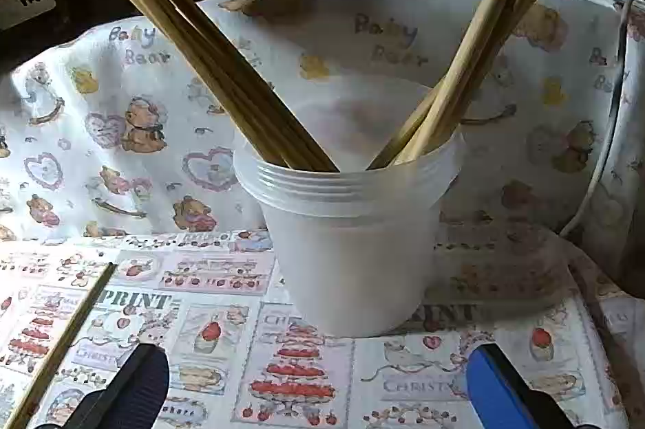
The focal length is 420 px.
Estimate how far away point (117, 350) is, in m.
0.217
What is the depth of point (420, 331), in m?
0.211
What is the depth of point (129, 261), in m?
0.273
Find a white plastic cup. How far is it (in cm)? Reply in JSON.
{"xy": [354, 236], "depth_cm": 16.2}
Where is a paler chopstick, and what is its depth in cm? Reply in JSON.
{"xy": [51, 360], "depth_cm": 21.1}
